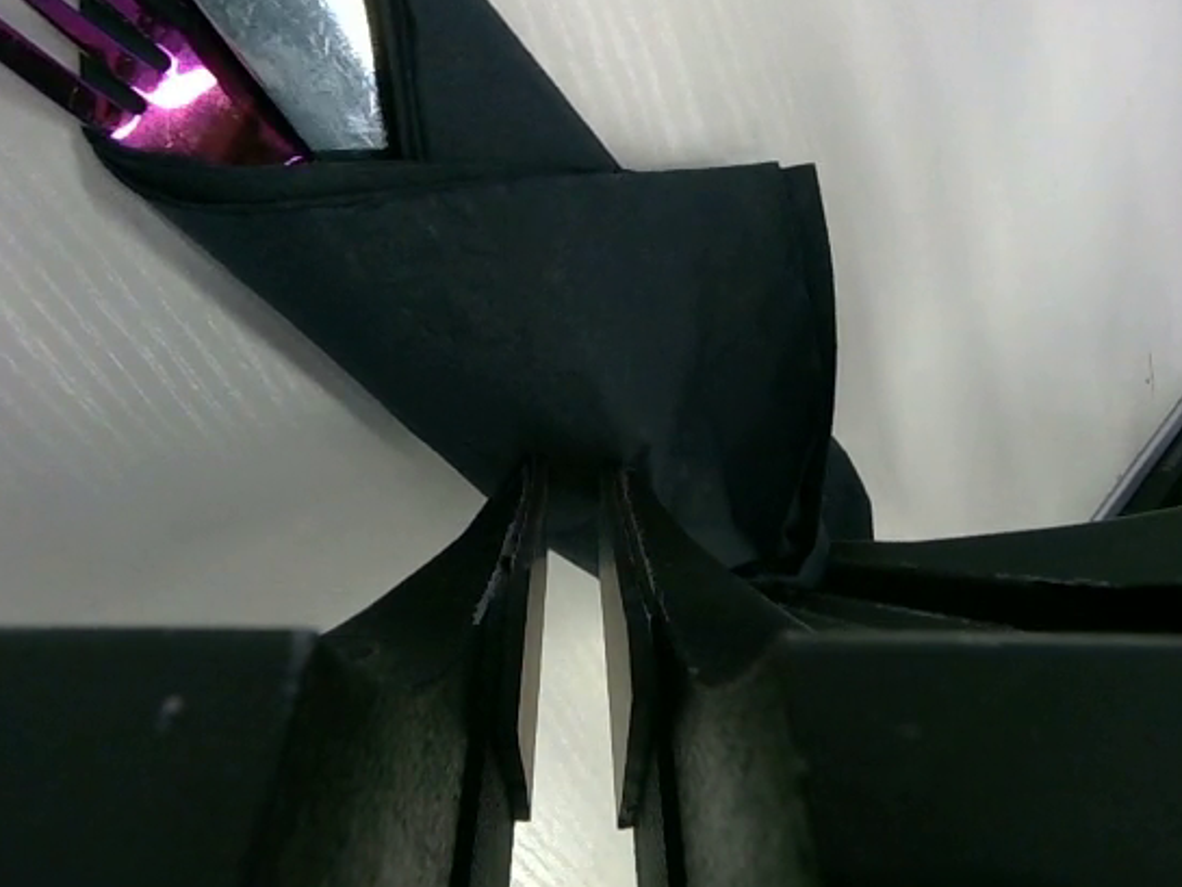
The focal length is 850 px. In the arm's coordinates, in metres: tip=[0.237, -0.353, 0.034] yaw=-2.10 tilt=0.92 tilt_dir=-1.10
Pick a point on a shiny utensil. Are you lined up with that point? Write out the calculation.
Shiny utensil: pixel (161, 87)
Where the gripper would land, going straight down: (561, 487)
Gap right in the image ≈ -0.060 m
Gap up in the image ≈ 0.062 m
Image right, in the arm's axes = (cos(yaw), sin(yaw)) = (cos(-2.10), sin(-2.10)) = (-0.505, -0.863)
Image up, in the arm's axes = (-sin(yaw), cos(yaw)) = (0.863, -0.505)
Move = gap right × image right + gap up × image up = -0.060 × (-0.505, -0.863) + 0.062 × (0.863, -0.505) = (0.084, 0.020) m
Goal = tip + move = (0.237, -0.353) + (0.084, 0.020) = (0.321, -0.333) m
Length of the move = √(0.084² + 0.020²) = 0.086 m
Lined up (within 0.02 m)? 0.086 ≥ 0.02, so no
